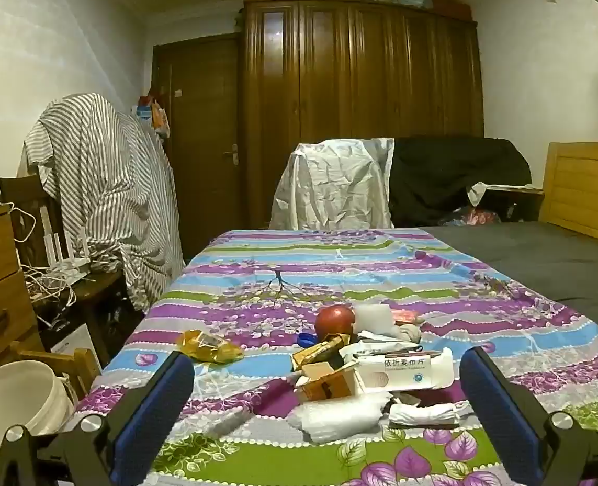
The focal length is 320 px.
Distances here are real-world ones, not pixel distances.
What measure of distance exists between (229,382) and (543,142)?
2.152m

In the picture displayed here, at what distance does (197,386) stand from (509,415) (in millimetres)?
406

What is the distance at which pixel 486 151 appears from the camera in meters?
1.800

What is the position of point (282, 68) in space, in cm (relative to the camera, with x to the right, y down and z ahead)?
(-13.6, -122.6, 202.8)

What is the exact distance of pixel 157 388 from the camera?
84 millimetres

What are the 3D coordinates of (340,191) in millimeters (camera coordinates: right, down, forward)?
(223, -279, 1721)

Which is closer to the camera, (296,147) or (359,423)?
(359,423)

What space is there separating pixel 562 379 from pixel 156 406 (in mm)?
517

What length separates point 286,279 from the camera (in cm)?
80.8

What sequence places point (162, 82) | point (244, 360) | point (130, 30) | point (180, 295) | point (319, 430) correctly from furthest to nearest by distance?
point (162, 82) > point (130, 30) > point (180, 295) > point (244, 360) > point (319, 430)

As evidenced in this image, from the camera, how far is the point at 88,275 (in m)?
1.162

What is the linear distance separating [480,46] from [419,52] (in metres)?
0.621

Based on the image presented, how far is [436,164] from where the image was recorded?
5.934ft

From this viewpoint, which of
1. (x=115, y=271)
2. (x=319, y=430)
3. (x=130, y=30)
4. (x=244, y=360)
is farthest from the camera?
(x=130, y=30)

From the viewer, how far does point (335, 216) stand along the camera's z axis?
172.1cm

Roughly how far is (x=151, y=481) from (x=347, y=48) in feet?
8.127

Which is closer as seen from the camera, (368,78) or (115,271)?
(115,271)

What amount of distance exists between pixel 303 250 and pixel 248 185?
1242 millimetres

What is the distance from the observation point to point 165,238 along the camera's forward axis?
182.5 cm

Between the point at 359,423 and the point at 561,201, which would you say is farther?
the point at 561,201

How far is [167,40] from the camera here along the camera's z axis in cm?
233.1

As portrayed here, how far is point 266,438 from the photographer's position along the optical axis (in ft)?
0.978

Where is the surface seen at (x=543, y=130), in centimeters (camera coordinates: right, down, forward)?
(151.9, -76.1, 151.8)
